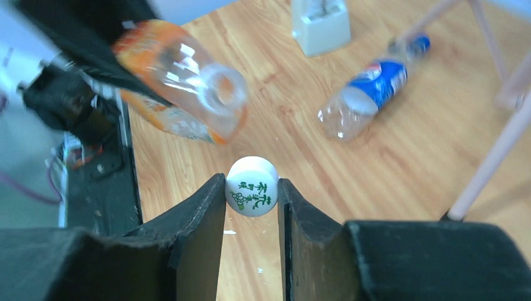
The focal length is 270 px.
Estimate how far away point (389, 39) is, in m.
0.492
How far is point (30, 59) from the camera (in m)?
0.389
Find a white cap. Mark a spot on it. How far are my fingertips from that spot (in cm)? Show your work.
Where the fingertips would meet: pixel (252, 181), depth ≈ 14.9 cm
White cap: pixel (251, 184), depth ≈ 13.7 cm
Forward = object depth − fingertip depth = 13.7 − 14.9 = -1.2 cm
Right of the fingertips ≈ 0.0 cm
Down from the fingertips ≈ 0.0 cm
Distance = √(forward² + right² + down²) = √((-1.2)² + 0.0² + 0.0²) = 1.2 cm
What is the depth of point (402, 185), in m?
0.344
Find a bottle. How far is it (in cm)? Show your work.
Position in the image: (347, 114)
Opposite edges: (362, 70), (390, 98)
Size in pixels = √((390 − 362)² + (98 − 70)²) = 40 px
Actual size ≈ 5.8 cm
Distance from the camera = focal length × actual size ÷ size in pixels = 270 × 5.8 ÷ 40 = 39.1 cm
